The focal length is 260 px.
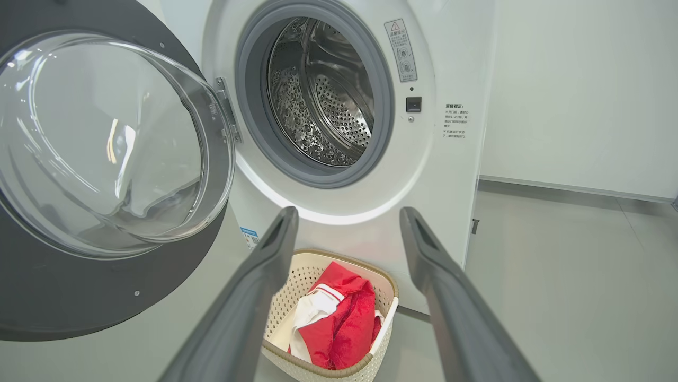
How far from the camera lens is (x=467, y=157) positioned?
383mm

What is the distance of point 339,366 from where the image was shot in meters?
0.47

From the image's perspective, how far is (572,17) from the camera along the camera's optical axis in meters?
0.68

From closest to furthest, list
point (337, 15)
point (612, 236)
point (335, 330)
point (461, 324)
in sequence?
1. point (461, 324)
2. point (337, 15)
3. point (335, 330)
4. point (612, 236)

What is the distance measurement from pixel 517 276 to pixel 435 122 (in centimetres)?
55.5

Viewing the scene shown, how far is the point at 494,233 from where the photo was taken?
0.87m

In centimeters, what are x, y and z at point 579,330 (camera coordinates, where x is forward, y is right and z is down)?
(53.9, 51.7, 25.3)

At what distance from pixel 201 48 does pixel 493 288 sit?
850 millimetres

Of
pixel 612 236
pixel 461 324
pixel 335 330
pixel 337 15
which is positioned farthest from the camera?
pixel 612 236

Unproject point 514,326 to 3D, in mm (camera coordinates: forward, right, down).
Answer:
(573, 393, 254)

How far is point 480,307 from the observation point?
0.07 m

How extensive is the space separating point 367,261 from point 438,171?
0.26 meters

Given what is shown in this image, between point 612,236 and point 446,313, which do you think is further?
point 612,236

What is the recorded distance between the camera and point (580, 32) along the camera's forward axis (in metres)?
0.68

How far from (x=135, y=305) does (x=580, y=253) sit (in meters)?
1.05

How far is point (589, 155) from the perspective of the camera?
0.82 meters

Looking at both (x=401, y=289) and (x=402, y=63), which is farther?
(x=401, y=289)

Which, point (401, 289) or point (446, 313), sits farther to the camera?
point (401, 289)

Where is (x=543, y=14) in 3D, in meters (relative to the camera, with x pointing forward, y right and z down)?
(0.703, 0.579, -0.561)

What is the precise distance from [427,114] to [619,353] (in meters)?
0.61

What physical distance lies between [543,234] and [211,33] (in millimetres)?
1032

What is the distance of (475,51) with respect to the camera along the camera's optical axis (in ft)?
1.04

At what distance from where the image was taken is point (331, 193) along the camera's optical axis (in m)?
0.56
